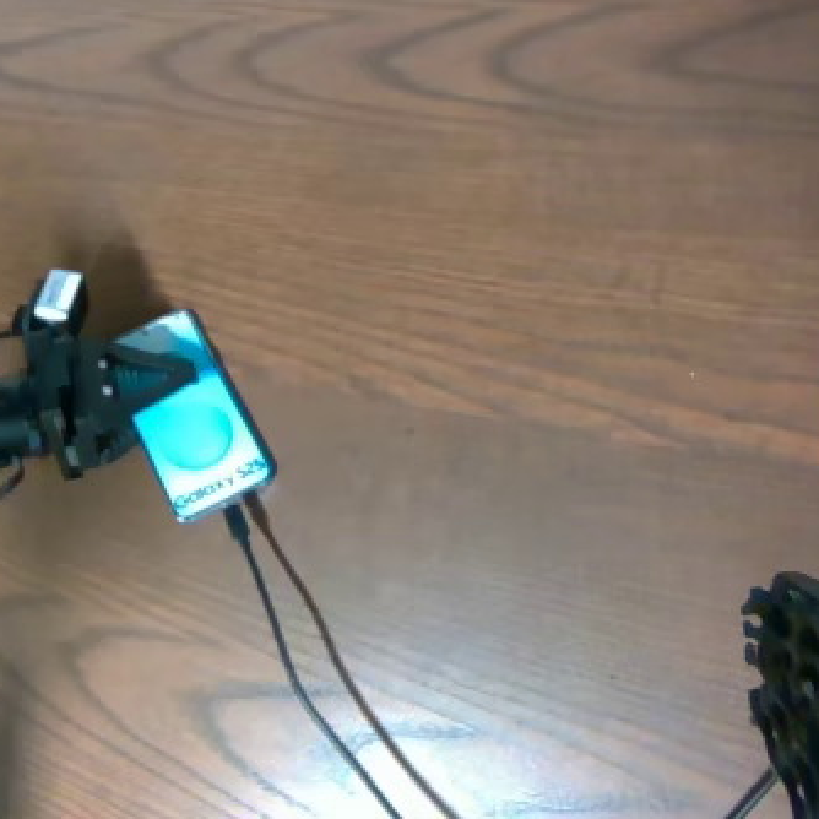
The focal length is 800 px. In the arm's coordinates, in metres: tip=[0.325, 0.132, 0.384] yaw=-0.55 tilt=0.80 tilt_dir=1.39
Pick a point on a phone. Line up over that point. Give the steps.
Phone: at (207, 452)
Going straight down, the gripper lands at: (576, 633)
Gap right in the image ≈ -0.222 m
Gap up in the image ≈ 0.112 m
Image right, in the arm's axes = (cos(yaw), sin(yaw)) = (cos(-0.55), sin(-0.55)) = (0.853, -0.523)
Image up, in the arm's axes = (-sin(yaw), cos(yaw)) = (0.523, 0.853)
Move = gap right × image right + gap up × image up = -0.222 × (0.853, -0.523) + 0.112 × (0.523, 0.853) = (-0.131, 0.212) m
Goal = tip + move = (0.325, 0.132) + (-0.131, 0.212) = (0.194, 0.344) m
Distance to move = √((-0.131)² + 0.212²) = 0.249 m
Lined up to begin with (within 0.02 m)? 0.249 ≥ 0.02, so no
